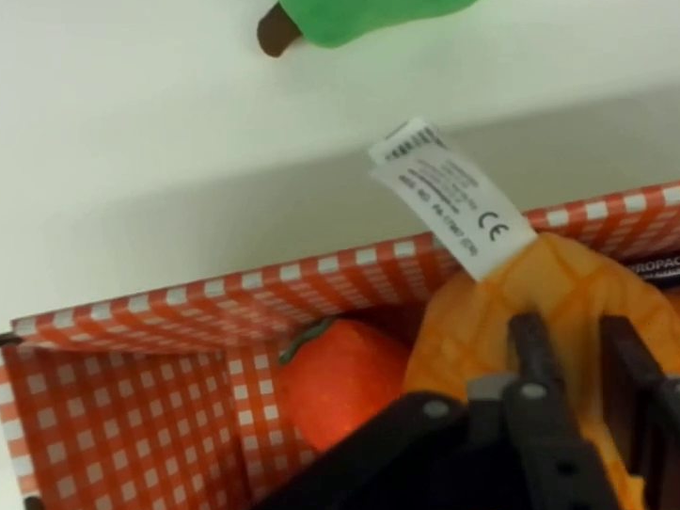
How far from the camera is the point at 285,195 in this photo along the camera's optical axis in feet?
0.953

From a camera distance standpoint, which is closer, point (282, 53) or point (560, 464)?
point (560, 464)

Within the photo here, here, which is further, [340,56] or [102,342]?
[340,56]

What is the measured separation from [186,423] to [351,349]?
0.068 metres

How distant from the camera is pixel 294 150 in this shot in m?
0.289

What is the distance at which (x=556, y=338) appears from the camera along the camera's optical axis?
0.521ft

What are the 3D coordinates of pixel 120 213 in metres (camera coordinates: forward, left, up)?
(0.301, 0.089, 0.017)

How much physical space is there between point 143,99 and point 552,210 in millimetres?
186

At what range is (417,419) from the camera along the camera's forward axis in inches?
4.54

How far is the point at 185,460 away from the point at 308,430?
45 mm

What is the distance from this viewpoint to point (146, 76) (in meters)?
0.296

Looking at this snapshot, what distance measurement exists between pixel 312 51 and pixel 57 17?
10.3cm

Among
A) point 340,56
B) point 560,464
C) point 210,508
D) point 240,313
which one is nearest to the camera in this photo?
point 560,464

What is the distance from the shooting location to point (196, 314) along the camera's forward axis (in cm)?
20.9

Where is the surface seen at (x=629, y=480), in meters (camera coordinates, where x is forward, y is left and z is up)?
(0.144, -0.064, -0.050)

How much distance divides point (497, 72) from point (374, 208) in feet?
0.242

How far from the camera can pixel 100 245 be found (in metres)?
0.304

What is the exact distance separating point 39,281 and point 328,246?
0.399ft

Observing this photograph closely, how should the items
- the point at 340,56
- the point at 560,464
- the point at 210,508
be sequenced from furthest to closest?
the point at 340,56 → the point at 210,508 → the point at 560,464

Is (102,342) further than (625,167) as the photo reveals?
No

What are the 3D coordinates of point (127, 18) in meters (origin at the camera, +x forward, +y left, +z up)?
(0.296, 0.084, 0.095)

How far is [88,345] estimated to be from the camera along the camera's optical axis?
21.7 centimetres

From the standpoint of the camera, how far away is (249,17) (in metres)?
0.288
